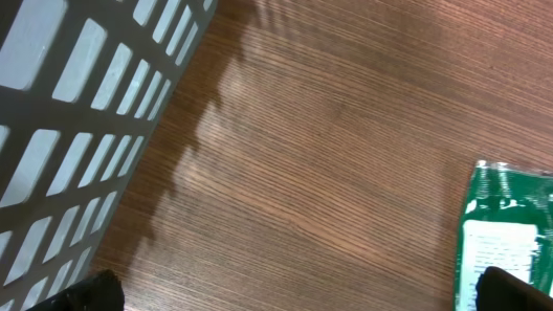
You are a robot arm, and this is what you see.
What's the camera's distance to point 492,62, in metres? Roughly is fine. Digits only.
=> 0.25
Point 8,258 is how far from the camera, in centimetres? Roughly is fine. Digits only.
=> 13
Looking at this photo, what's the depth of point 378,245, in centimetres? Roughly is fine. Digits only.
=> 25
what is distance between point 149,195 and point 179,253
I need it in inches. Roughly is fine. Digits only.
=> 2
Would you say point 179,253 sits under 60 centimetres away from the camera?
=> Yes
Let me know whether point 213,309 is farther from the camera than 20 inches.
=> No
